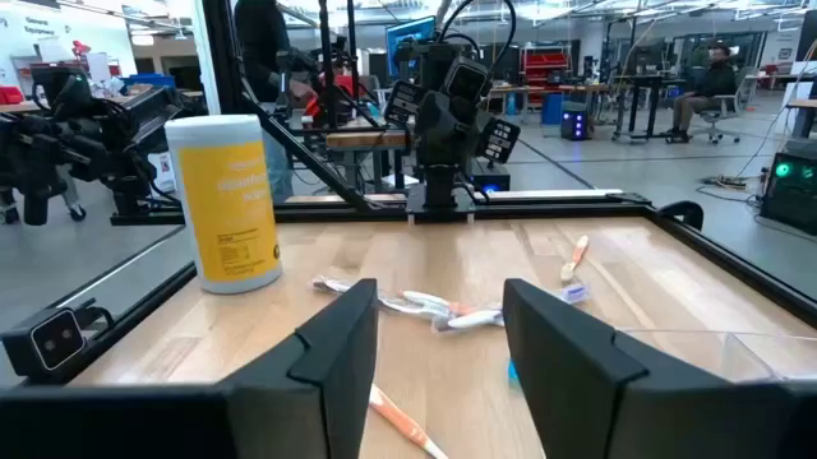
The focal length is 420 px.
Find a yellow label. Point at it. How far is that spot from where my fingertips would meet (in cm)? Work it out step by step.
Where the fingertips would meet: pixel (446, 296), depth: about 10.9 cm
Yellow label: pixel (236, 203), depth: about 48.8 cm
Forward = object depth - fingertip depth = 48.8 - 10.9 = 37.9 cm
Right of the fingertips: about -21.1 cm
Down from the fingertips: about -4.5 cm
Total distance = sqrt(forward^2 + right^2 + down^2) = sqrt(37.9^2 + (-21.1)^2 + (-4.5)^2) = 43.6 cm
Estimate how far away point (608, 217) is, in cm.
73.5
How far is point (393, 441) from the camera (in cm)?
30.1
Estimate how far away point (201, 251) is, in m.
0.506
